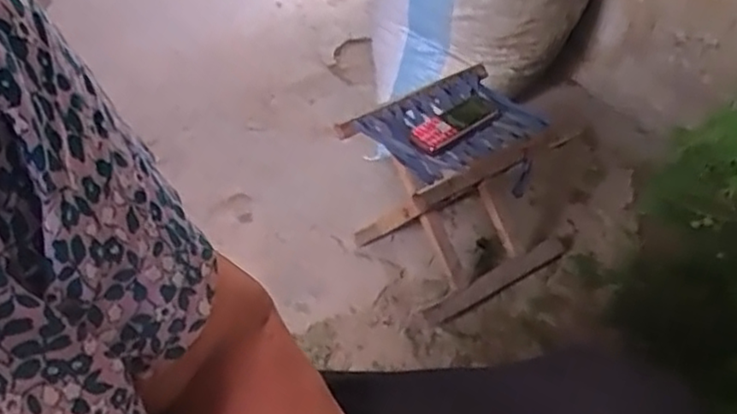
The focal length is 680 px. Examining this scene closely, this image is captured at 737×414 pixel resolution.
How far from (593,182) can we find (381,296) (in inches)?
16.79

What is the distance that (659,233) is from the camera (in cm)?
106.9

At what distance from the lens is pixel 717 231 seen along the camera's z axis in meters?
1.032

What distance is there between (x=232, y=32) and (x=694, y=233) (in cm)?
136.6

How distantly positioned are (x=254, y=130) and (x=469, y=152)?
2.178 feet

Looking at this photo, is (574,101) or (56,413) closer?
(56,413)

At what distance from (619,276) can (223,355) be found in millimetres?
807

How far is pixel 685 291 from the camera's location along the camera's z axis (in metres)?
0.926

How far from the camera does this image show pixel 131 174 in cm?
27.5

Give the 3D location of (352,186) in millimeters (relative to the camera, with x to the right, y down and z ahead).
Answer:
(-29, -37, 1261)

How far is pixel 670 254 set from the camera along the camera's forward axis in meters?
1.023

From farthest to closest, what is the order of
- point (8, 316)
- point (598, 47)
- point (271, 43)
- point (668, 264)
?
point (271, 43) > point (598, 47) > point (668, 264) > point (8, 316)

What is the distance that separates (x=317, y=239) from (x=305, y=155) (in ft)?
0.894

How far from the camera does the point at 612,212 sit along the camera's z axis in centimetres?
109.8

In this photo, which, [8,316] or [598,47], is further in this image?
[598,47]

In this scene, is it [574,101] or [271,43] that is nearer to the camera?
[574,101]

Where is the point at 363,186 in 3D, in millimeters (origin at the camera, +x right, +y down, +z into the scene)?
(-9, -37, 1252)

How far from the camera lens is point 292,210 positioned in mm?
1240

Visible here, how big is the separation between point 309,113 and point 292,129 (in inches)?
2.25

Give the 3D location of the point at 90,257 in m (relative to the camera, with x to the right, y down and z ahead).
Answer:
(-0.103, 0.018, 0.251)

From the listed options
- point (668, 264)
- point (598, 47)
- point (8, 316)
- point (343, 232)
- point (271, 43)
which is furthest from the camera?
point (271, 43)

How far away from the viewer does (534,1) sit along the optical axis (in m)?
1.164

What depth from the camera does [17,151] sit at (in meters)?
0.228
